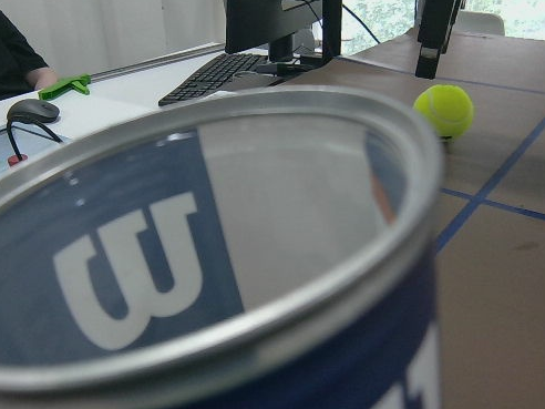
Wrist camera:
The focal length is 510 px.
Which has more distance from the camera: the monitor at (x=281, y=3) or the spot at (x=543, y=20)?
spot at (x=543, y=20)
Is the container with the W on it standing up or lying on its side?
Standing upright
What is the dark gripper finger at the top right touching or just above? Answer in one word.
Ball
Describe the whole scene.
A large container with a blue and light top marked with a white W fills the foreground. Behind it, a yellow-green ball sits on a brown surface marked with blue lines, below a dark gripper finger. At the back left are a white desk with a keyboard, a mouse, a monitor and a green object, and part of a person's arm.
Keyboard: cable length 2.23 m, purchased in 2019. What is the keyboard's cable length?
The keyboard's cable length is 2.23 m.
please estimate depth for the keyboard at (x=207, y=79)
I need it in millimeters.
1248
